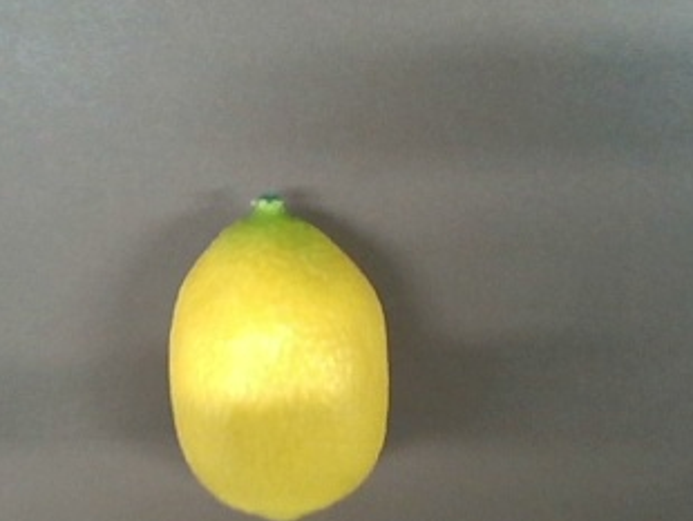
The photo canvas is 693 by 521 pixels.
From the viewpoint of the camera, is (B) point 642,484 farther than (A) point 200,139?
Yes

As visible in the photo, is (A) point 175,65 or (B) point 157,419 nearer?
(A) point 175,65

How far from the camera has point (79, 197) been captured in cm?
26.2

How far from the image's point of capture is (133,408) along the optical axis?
0.279 metres

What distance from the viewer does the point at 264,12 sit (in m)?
0.255

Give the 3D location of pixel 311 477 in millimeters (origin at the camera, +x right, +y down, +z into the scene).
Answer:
(-9, 57, 226)

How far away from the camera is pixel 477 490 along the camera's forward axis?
0.294 m

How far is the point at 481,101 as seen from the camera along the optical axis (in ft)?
0.873

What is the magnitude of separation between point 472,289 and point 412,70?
0.231 ft

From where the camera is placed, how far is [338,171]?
0.267 m

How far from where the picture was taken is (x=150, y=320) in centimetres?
27.3

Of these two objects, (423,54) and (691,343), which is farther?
(691,343)

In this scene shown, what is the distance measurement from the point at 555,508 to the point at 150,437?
140 millimetres

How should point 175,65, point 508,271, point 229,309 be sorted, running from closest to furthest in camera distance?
point 229,309 → point 175,65 → point 508,271

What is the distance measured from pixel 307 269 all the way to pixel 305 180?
4.8cm

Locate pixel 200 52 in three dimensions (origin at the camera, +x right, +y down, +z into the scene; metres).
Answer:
(-0.043, -0.061, 0.256)

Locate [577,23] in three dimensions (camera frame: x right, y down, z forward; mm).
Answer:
(67, -69, 263)

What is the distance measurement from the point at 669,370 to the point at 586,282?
0.137 feet

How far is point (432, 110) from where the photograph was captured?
0.871 feet

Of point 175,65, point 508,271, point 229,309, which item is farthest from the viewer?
point 508,271

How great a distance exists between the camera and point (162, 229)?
0.267 meters

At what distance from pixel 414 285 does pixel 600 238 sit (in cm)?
5.9

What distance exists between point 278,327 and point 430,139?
84 mm
